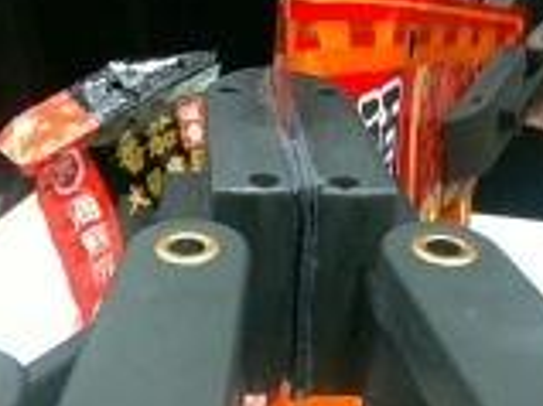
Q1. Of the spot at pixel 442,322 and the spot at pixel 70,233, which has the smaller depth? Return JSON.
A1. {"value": "spot at pixel 442,322"}

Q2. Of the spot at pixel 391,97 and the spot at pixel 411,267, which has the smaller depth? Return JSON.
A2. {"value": "spot at pixel 411,267"}

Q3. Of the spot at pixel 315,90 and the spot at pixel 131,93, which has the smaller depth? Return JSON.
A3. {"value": "spot at pixel 315,90"}

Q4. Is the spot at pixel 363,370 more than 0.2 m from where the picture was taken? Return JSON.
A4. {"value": false}

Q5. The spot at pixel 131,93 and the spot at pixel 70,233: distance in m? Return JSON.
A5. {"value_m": 0.088}

